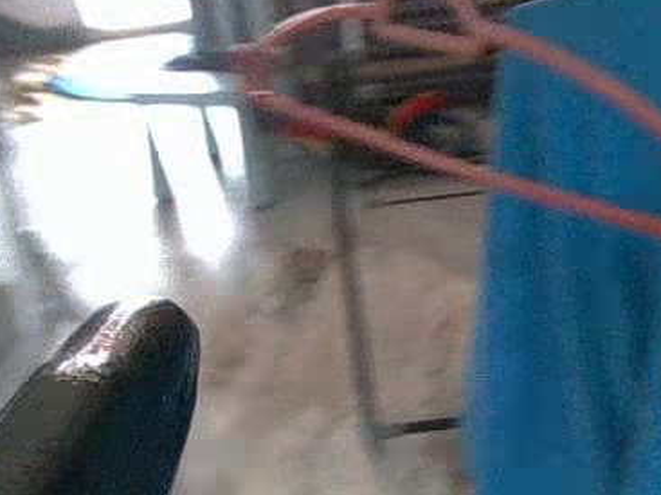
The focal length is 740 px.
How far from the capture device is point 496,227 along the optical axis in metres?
0.602

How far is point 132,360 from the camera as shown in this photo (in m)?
0.081

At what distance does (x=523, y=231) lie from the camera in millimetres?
591

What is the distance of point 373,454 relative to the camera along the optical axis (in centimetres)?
107.4

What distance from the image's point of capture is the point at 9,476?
6.4 centimetres

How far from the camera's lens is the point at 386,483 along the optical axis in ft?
3.373

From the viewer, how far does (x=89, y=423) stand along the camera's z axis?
2.80 inches

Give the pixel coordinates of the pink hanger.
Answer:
(534,152)

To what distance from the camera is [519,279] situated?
612mm

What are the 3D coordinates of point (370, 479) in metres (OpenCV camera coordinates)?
(0.058, 0.335, 1.039)
